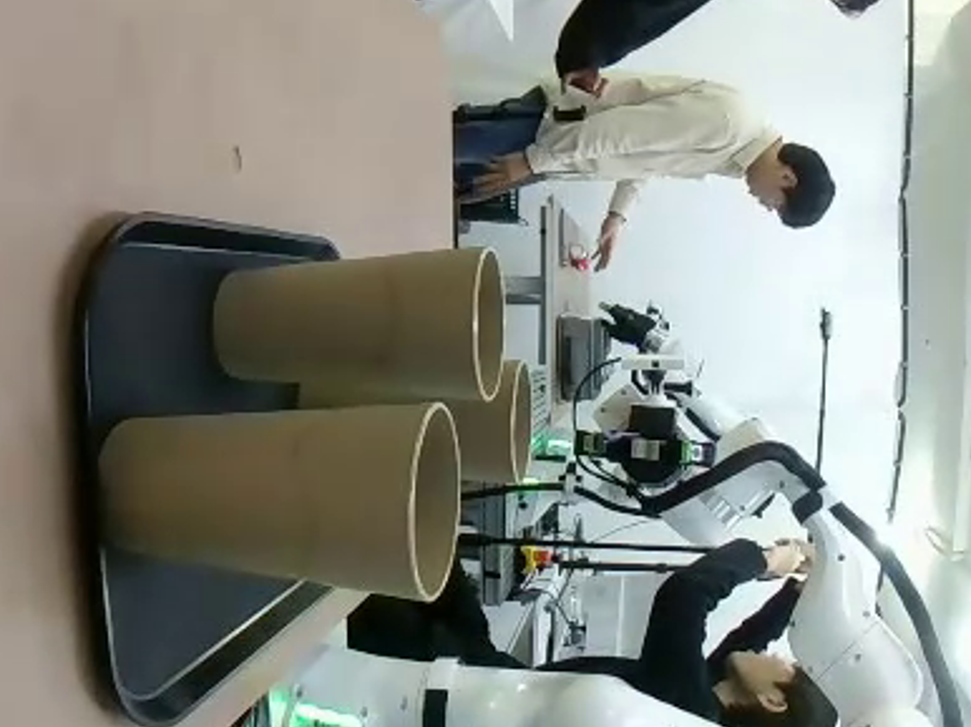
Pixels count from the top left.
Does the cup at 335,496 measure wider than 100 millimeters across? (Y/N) N
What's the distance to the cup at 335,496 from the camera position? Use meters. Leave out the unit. 0.365
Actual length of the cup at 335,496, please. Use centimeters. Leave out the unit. 16.8
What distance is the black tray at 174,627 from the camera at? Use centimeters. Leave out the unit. 47.9
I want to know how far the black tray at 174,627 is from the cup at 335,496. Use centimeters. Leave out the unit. 17.2
